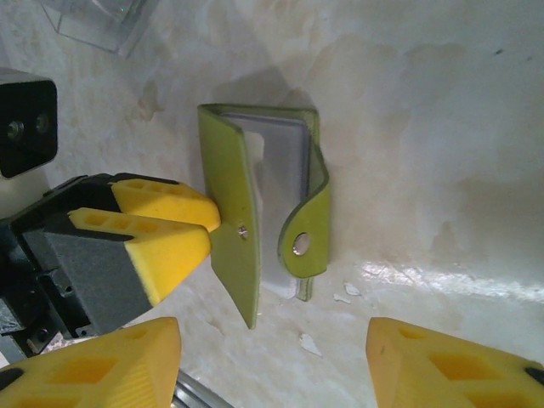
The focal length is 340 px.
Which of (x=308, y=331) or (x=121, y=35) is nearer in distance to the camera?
(x=308, y=331)

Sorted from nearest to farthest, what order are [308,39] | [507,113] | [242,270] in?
1. [507,113]
2. [308,39]
3. [242,270]

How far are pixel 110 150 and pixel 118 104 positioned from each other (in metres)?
0.07

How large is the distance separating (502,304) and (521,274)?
0.046 feet

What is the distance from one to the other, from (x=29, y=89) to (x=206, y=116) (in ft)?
0.27

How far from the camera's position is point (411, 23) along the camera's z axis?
115 mm

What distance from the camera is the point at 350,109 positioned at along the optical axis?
140 mm

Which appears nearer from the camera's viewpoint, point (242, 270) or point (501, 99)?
point (501, 99)

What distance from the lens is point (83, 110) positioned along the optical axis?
38.6cm

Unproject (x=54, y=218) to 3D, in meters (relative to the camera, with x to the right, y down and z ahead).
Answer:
(-0.099, 0.005, 0.150)

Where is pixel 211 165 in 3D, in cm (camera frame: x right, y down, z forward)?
(-3.4, -2.4, 18.6)

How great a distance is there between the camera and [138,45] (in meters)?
0.26

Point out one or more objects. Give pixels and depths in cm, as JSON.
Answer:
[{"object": "holder", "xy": [228, 212], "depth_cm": 17.9}, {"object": "snap strap", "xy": [306, 229], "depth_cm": 14.6}]

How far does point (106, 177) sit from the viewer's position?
20.1 cm

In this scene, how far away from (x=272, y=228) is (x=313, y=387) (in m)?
0.11

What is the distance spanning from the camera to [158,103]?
0.840 feet

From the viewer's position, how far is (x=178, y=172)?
26.1 centimetres

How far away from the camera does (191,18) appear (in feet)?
0.66
